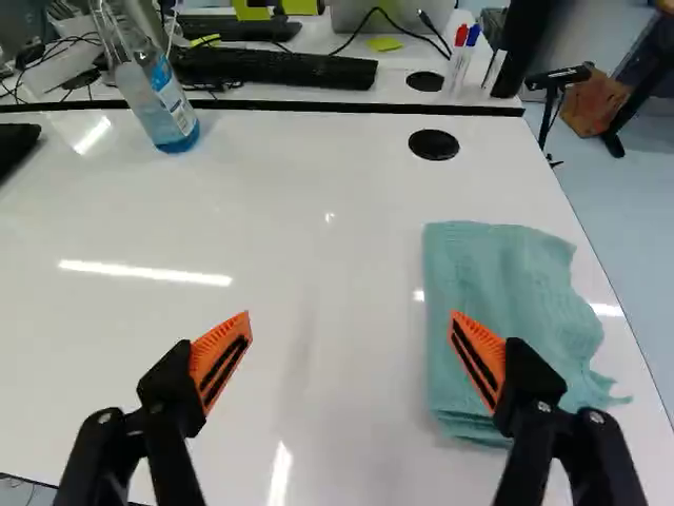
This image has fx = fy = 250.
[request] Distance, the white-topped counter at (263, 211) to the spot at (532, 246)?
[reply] Around 0.35 m, point to point.
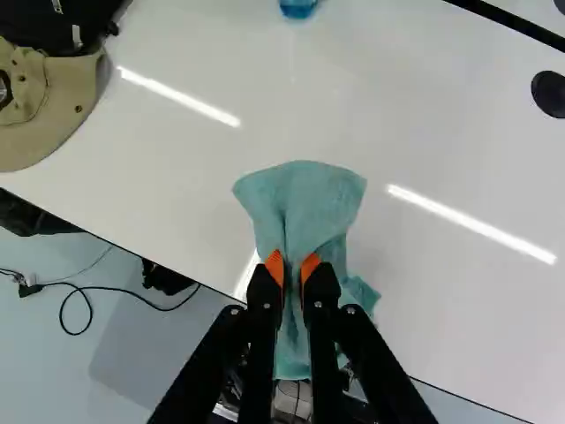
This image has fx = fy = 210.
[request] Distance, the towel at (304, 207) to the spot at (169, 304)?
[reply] Around 1.16 m, point to point.
